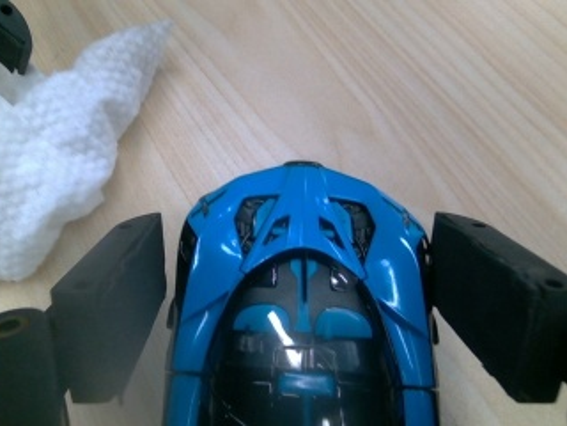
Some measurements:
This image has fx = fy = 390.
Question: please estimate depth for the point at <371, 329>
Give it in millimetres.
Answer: Somewhere near 92 mm.

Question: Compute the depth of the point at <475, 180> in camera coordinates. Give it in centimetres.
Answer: 13.8 cm, roughly.

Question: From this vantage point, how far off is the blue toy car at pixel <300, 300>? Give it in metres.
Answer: It's about 0.080 m away.

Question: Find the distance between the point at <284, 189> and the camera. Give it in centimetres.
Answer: Estimated at 9.5 cm.

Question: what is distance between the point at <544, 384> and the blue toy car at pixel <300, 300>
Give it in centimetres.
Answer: It comes to 4.5 cm.

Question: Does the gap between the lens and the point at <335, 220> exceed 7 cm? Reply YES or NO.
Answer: YES.

